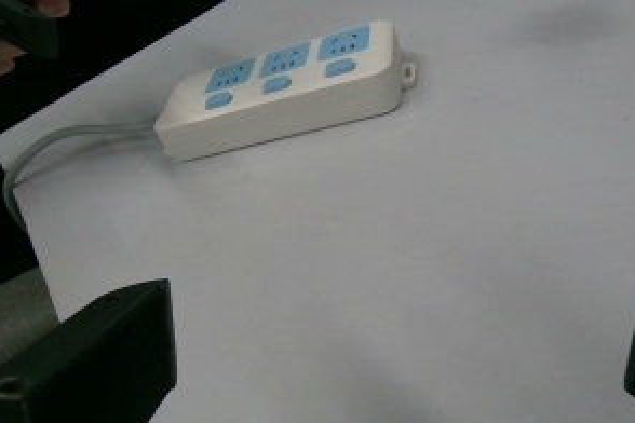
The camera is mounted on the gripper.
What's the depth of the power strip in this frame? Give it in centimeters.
Roughly 27.5 centimetres.

